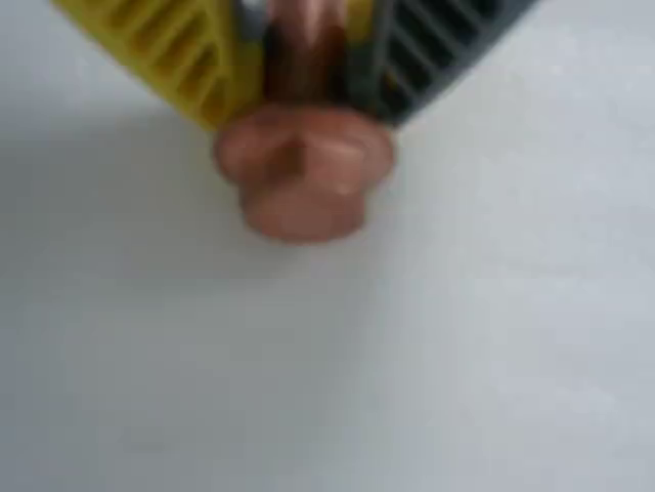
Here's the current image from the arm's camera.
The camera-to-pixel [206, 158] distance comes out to 12.3 cm.
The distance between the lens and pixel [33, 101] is 12.1 cm.
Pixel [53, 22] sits 11.6 cm from the camera.
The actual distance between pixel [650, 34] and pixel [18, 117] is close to 15.8 cm.
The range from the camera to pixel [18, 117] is 12.2 cm.
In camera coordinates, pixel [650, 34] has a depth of 10.9 cm.
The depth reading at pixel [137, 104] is 12.0 cm.
